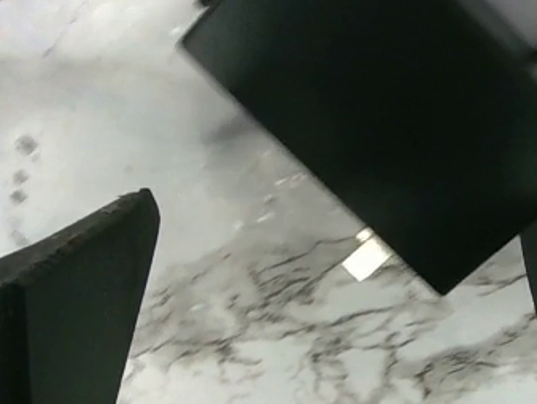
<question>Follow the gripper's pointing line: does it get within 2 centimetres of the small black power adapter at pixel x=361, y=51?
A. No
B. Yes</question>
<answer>A</answer>
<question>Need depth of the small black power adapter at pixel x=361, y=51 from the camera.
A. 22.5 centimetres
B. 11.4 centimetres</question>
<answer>B</answer>
